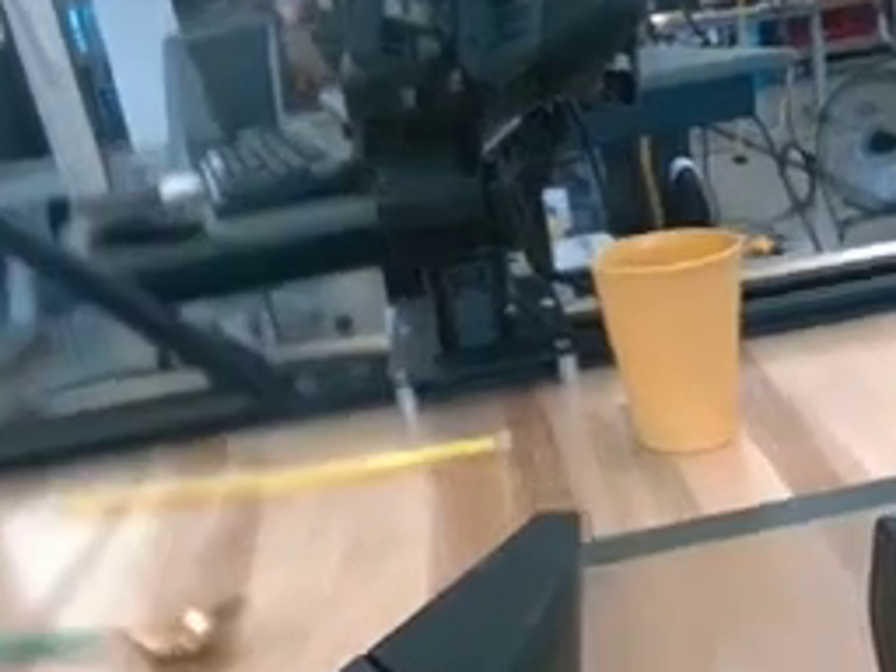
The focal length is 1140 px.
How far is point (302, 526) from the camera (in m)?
0.583
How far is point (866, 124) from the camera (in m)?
4.747
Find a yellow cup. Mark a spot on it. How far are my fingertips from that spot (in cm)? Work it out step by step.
Where the fingertips would meet: pixel (731, 559), depth: about 10.9 cm
Yellow cup: pixel (670, 274), depth: about 56.5 cm
Ahead = object depth - fingertip depth = 56.5 - 10.9 = 45.6 cm
Right of the fingertips: about 1.4 cm
Down from the fingertips: about -6.4 cm
Total distance = sqrt(ahead^2 + right^2 + down^2) = sqrt(45.6^2 + 1.4^2 + (-6.4)^2) = 46.1 cm
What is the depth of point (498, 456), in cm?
63.4
